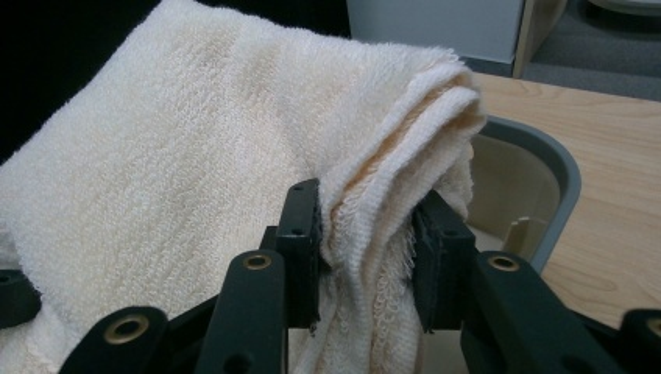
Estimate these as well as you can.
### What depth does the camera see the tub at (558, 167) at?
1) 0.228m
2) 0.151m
2)

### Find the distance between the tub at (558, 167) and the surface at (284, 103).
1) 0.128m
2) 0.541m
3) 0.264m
1)

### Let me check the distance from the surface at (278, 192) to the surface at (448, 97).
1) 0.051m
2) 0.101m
1)

